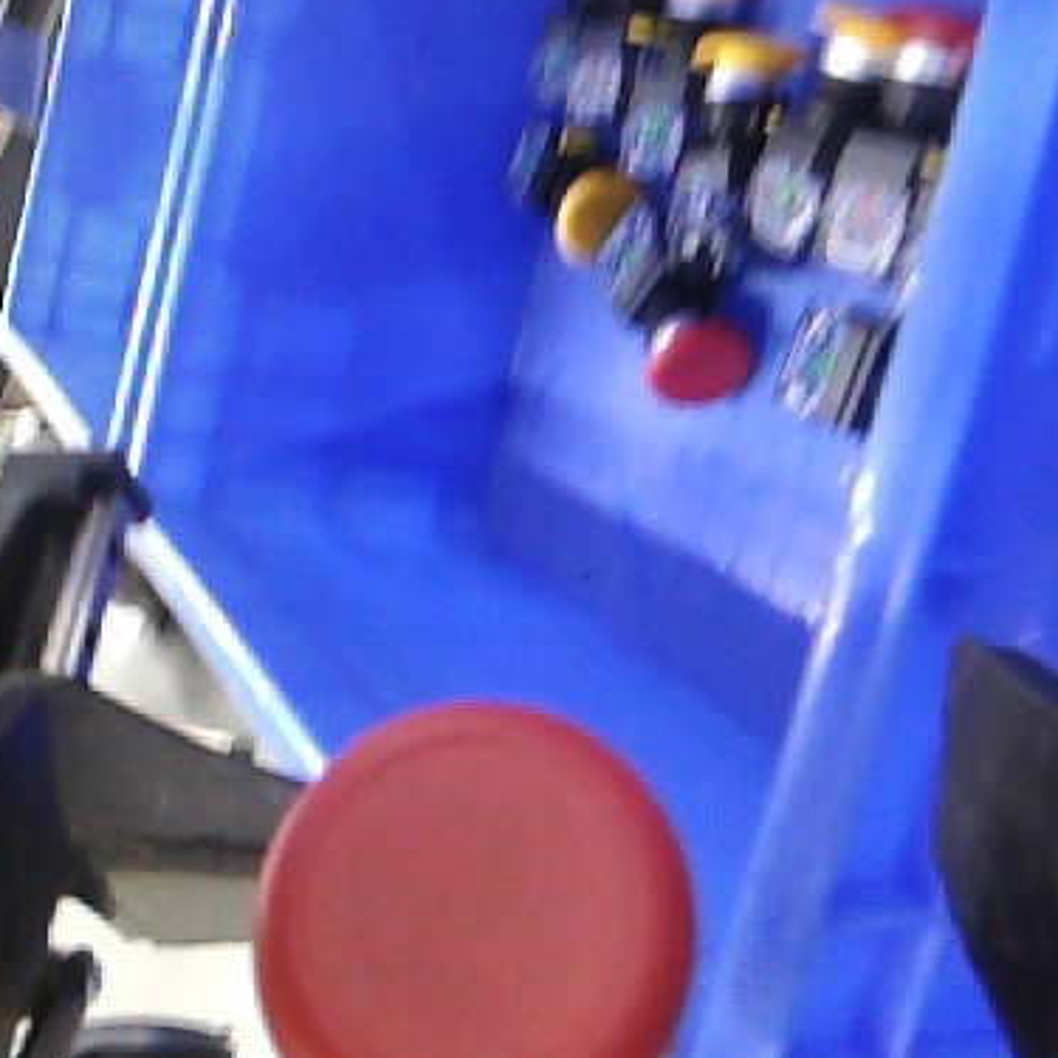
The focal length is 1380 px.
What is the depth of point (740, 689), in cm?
43.0
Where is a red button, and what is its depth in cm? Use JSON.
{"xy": [472, 898], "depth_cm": 10.4}
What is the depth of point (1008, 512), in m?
0.19
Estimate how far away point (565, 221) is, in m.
0.50
